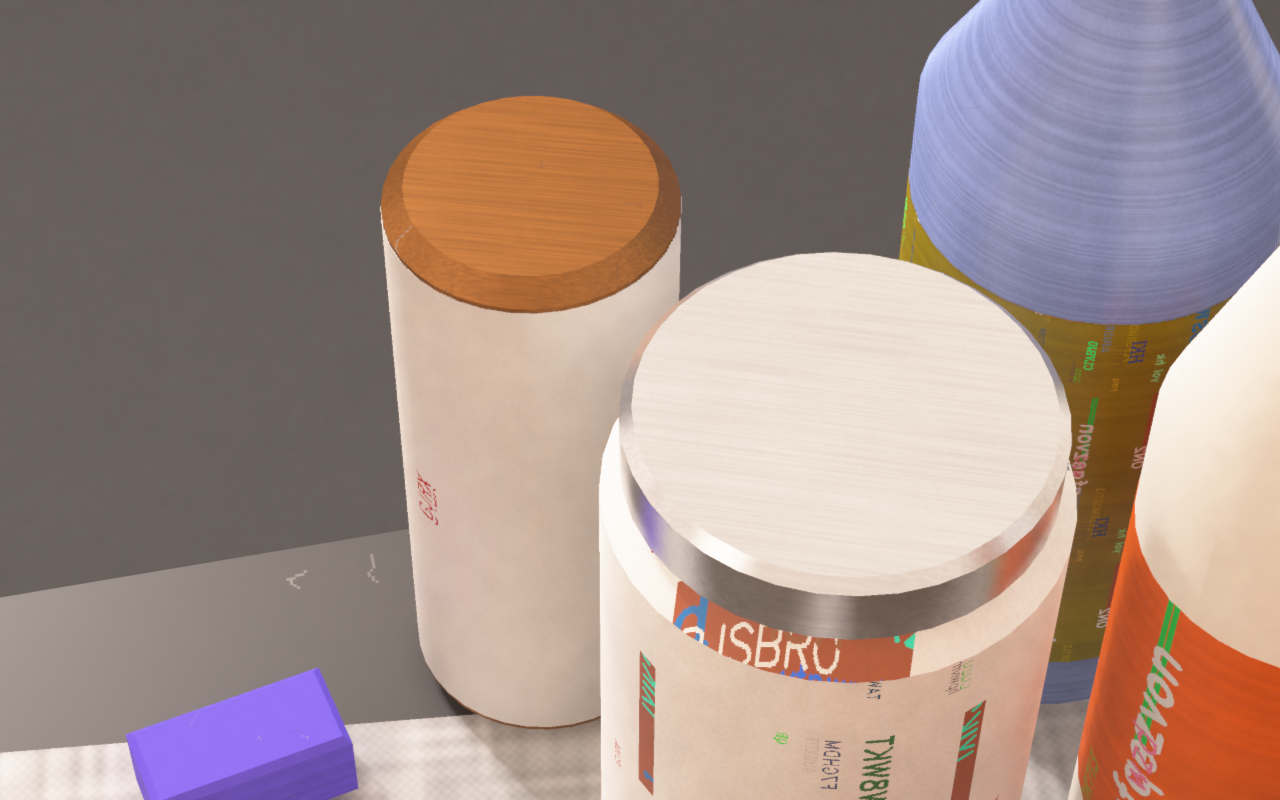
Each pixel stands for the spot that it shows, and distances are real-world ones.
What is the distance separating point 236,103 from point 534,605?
43.02 inches

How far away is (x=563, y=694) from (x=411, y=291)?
4.38 inches

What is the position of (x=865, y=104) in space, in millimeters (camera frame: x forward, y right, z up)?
(1590, 129, 169)

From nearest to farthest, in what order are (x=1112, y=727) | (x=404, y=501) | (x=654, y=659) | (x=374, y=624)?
1. (x=654, y=659)
2. (x=1112, y=727)
3. (x=374, y=624)
4. (x=404, y=501)

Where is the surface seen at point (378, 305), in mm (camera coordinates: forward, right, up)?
(1484, -140, 51)

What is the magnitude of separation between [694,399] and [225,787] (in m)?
0.157

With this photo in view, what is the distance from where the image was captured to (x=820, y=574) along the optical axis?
41.3 cm

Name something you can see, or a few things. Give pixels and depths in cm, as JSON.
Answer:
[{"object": "can", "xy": [519, 382], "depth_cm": 48.6}, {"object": "block", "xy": [250, 748], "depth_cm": 54.5}]

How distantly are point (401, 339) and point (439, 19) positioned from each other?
115.9 cm

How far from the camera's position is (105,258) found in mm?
1506

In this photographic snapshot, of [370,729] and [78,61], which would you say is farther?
[78,61]

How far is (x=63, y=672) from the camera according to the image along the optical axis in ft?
1.906

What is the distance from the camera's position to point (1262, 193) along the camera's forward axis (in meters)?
0.480

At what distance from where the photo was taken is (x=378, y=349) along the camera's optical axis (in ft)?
4.801

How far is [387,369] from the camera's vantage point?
1.454 metres

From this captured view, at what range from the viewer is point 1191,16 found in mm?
462

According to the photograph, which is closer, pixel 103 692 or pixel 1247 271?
pixel 1247 271

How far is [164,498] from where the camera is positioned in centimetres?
139.6
